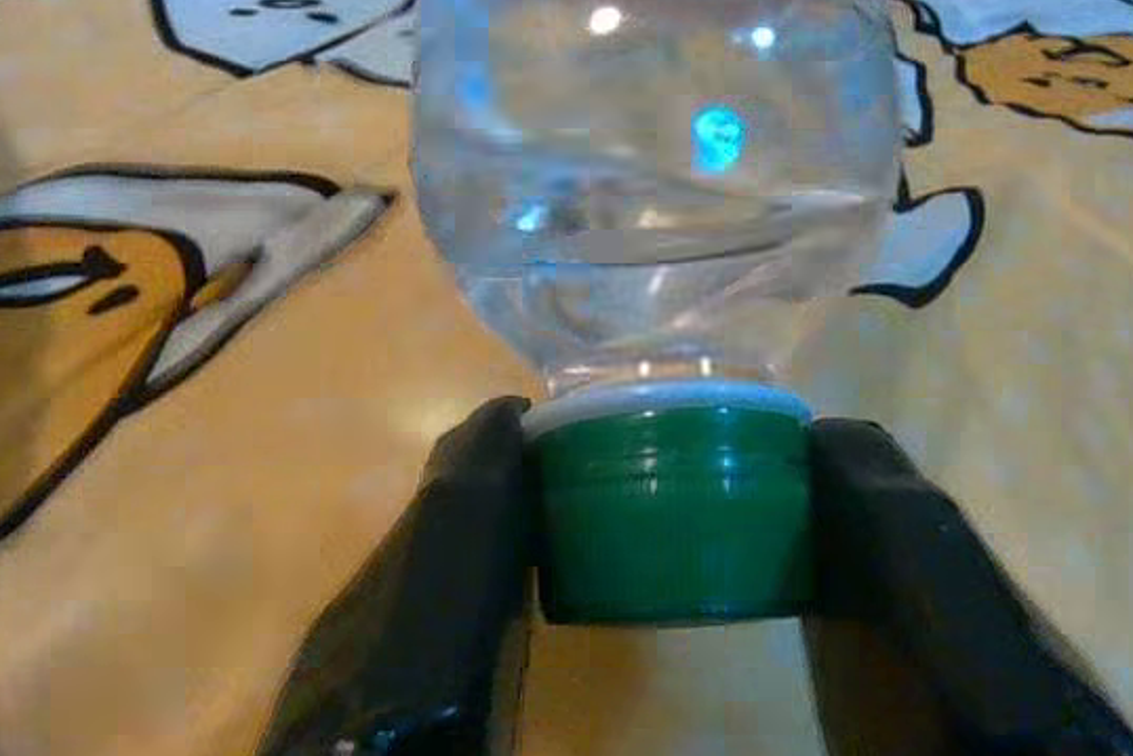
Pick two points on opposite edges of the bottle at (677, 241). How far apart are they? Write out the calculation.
True size ≈ 5.9 cm
Edges: (432, 241), (872, 241)
Size in pixels = 872 - 432 = 440 px
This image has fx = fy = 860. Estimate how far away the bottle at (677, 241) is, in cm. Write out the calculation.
Depth = focal length * true size / size in pixels = 860 * 5.9 / 440 = 11.5 cm
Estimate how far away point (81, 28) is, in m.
0.32
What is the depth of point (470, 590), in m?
0.07
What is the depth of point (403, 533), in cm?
7.5
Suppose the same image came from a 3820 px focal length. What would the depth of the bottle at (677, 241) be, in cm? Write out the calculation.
Depth = focal length * true size / size in pixels = 3820 * 5.9 / 440 = 51.2 cm
